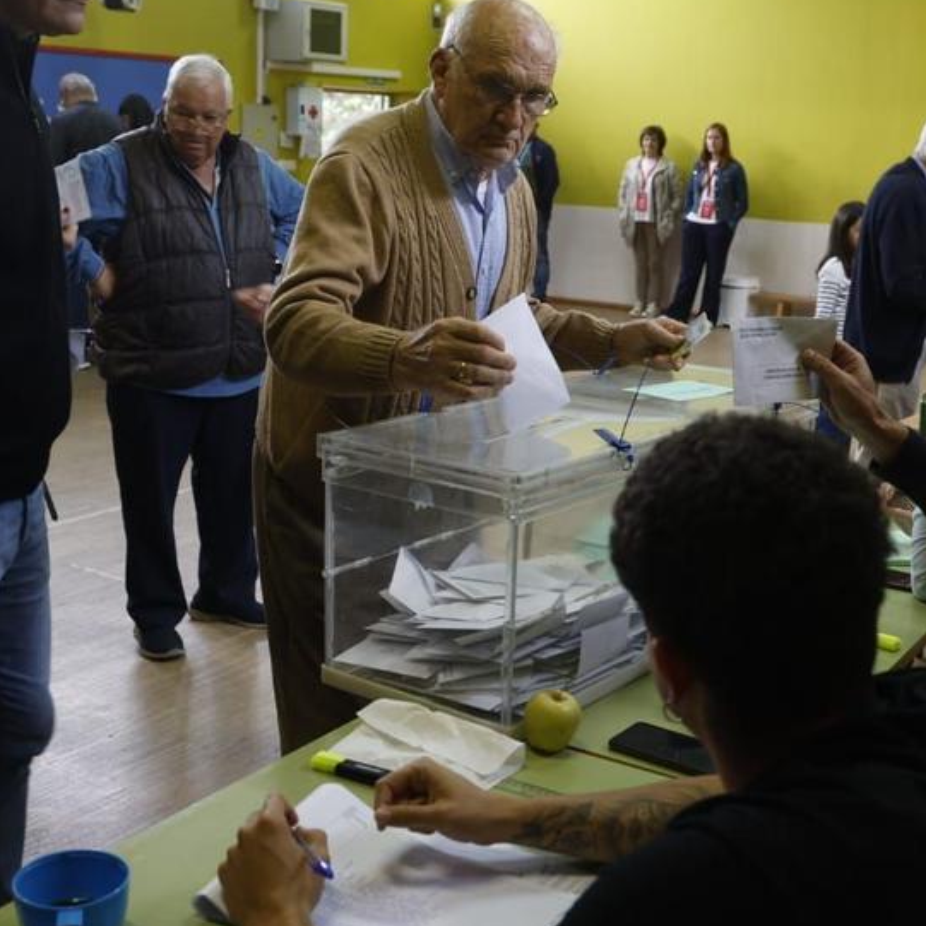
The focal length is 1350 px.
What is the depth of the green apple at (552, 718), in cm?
167.7
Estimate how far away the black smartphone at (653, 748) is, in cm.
168.9
